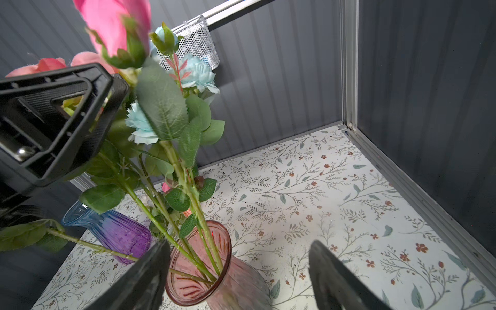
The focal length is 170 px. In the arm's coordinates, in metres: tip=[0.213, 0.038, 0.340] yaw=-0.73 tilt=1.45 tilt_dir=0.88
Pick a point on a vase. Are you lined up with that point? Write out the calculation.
Vase: at (238, 291)
Spot straight below the gripper: below the picture
Error right in the picture ≈ -0.076 m
Error up in the picture ≈ 0.056 m
Picture right, in the arm's axes = (cos(yaw), sin(yaw)) = (cos(-0.73), sin(-0.73)) = (0.745, -0.667)
Picture up, in the arm's axes = (-sin(yaw), cos(yaw)) = (0.667, 0.745)
Move = error right × picture right + error up × picture up = -0.076 × (0.745, -0.667) + 0.056 × (0.667, 0.745) = (-0.019, 0.092) m
New position = tip + move = (0.213, 0.038) + (-0.019, 0.092) = (0.194, 0.130) m
Distance to move = √((-0.019)² + 0.092²) = 0.094 m
Lined up (within 0.02 m)? 0.094 ≥ 0.02, so no
